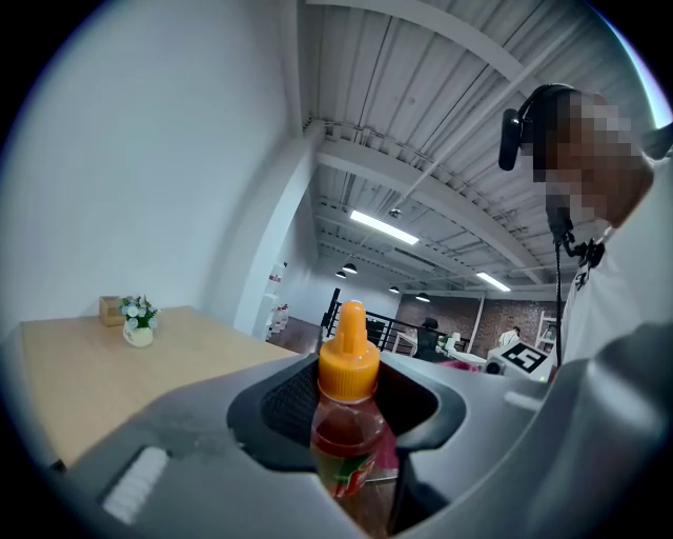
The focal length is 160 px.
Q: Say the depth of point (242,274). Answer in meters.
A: 1.21m, roughly.
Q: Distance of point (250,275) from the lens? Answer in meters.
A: I'd estimate 1.26m.
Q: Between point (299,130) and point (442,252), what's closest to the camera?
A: Point (299,130) is in front.
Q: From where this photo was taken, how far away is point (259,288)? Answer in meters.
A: Depth: 1.53m.
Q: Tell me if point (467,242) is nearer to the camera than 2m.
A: nope
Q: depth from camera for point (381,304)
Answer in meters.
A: Depth: 4.68m.
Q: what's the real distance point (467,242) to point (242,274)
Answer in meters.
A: It's about 3.86m.
